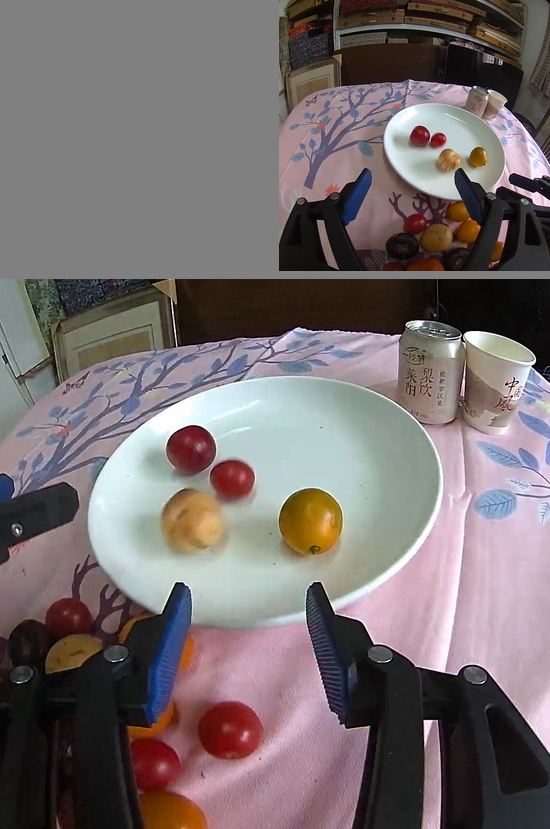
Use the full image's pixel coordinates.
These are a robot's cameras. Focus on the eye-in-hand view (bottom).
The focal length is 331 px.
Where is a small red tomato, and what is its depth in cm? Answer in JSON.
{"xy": [232, 479], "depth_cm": 22.7}
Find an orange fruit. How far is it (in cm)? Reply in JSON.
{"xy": [309, 521], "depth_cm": 17.6}
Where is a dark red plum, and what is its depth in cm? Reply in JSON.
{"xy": [190, 449], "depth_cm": 24.8}
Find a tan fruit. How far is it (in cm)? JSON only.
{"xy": [192, 519], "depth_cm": 19.0}
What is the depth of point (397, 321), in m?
0.82
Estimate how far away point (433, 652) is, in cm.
14.3
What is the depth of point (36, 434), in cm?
42.2
